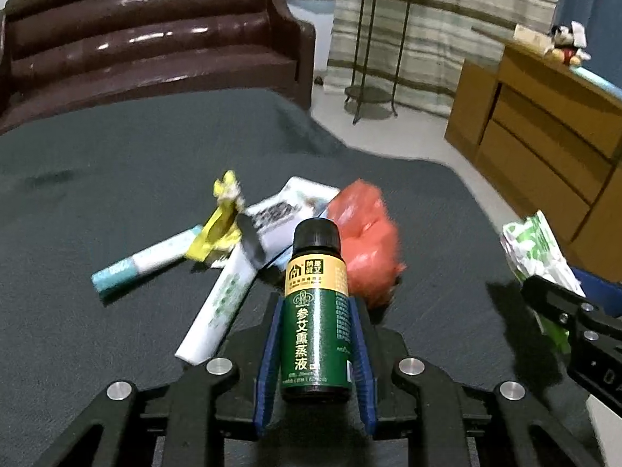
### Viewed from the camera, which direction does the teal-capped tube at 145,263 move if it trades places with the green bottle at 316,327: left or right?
right

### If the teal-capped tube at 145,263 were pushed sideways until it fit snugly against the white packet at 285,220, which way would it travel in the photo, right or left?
right

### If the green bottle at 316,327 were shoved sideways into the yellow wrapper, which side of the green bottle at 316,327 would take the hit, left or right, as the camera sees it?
left

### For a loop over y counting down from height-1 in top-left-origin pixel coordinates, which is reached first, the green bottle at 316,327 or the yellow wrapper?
the green bottle

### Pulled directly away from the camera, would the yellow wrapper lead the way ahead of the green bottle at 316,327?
yes

